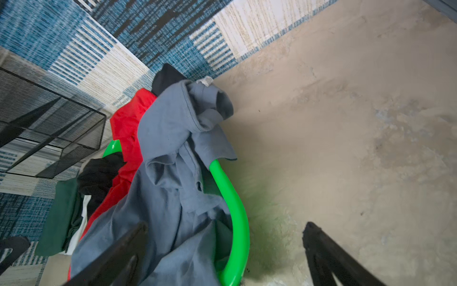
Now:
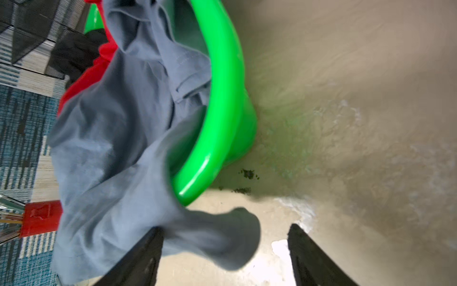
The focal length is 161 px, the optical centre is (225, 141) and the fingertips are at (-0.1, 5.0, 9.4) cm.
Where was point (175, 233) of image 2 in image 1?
out of view
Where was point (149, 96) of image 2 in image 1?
[160, 206]
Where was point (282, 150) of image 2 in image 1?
[261, 247]
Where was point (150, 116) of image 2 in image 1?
[160, 222]
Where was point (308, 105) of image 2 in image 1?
[271, 216]
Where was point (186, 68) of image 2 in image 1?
[202, 198]
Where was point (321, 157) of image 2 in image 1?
[284, 252]
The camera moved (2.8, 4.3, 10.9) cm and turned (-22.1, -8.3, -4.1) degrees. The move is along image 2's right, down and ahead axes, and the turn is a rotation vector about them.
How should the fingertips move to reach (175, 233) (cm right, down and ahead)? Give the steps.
In image 1: out of view, so can't triangulate
Depth by eye ≈ 8.3 cm
Right of the camera ≈ -2.6 cm
Down from the camera ≈ 4.5 cm
Offset = (right, down, depth) - fingertips = (-2.6, 4.5, 8.3) - (-0.1, 5.0, 9.4) = (-2.5, -0.5, -1.1) cm
Between the fingers? maybe
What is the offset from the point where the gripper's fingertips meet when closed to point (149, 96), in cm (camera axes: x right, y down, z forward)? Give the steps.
In image 1: (160, 206)
Lens distortion: small, but non-square pixels can throw off triangulation
Depth by eye ≈ 22.4 cm
Right of the camera ≈ -10.6 cm
Down from the camera ≈ -5.8 cm
Offset = (right, down, depth) - fingertips = (-10.6, -5.8, 22.4) - (-0.1, 5.0, 9.4) = (-10.5, -10.8, 13.0) cm
Between the fingers? no
